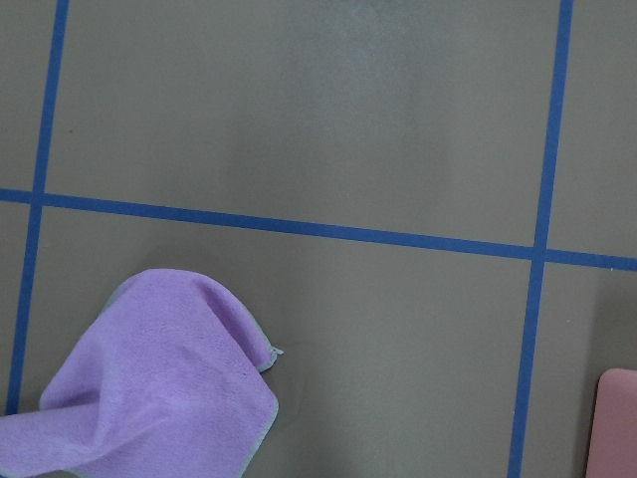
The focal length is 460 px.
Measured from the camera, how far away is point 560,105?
1.172 ft

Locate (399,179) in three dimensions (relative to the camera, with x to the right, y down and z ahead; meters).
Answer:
(0.063, -0.045, 0.361)

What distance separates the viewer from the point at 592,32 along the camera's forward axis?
0.357 m

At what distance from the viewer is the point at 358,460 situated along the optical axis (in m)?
0.362

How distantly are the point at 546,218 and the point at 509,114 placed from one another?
8.6 centimetres

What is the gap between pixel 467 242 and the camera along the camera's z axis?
1.178 ft

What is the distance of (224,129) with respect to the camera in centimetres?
36.6

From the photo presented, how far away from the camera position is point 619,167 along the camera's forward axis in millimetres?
355

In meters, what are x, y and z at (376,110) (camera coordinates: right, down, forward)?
(0.045, -0.100, 0.362)

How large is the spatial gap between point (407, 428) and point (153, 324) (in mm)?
209

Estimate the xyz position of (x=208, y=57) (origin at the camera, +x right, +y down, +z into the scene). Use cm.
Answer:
(-8.9, -14.4, 36.7)

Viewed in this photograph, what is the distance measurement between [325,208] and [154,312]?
148mm

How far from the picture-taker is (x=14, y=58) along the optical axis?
1.222 feet

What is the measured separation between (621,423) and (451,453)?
12.1 cm

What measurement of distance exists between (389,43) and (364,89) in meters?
0.041

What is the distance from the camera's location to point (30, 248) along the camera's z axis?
372 millimetres

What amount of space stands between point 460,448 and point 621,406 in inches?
4.63

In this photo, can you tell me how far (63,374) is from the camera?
345 mm
